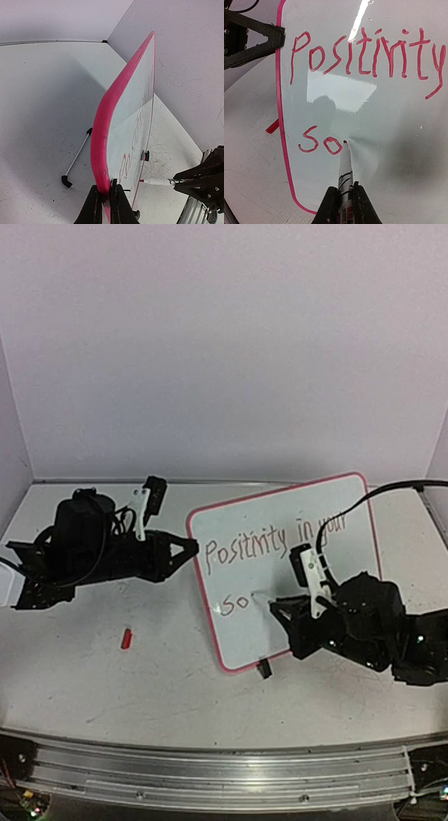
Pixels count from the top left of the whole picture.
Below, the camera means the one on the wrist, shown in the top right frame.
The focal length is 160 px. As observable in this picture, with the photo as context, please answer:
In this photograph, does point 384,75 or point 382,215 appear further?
point 382,215

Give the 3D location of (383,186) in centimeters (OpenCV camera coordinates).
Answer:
(4.7, 7.7, 14.9)

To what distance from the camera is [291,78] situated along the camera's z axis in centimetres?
15.2

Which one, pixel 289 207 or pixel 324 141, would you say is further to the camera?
pixel 289 207

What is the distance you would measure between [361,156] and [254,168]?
25.1 centimetres

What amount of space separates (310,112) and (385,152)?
3.15 inches

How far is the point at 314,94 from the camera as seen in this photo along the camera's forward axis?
0.147 m

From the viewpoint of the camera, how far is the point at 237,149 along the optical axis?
1.089 feet

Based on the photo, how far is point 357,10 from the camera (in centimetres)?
11.8

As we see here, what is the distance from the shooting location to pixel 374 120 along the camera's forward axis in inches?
5.35

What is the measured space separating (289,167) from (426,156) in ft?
0.491

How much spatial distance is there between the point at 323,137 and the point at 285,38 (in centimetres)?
10.6

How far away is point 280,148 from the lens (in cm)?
31.0

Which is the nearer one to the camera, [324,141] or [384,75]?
[384,75]

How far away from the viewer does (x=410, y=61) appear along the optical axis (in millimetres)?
115

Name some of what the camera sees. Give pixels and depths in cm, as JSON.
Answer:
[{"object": "whiteboard marker", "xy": [345, 168], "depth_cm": 10.7}]

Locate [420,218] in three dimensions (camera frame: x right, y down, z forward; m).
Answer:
(0.099, 0.128, 0.144)

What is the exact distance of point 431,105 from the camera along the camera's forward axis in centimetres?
11.8
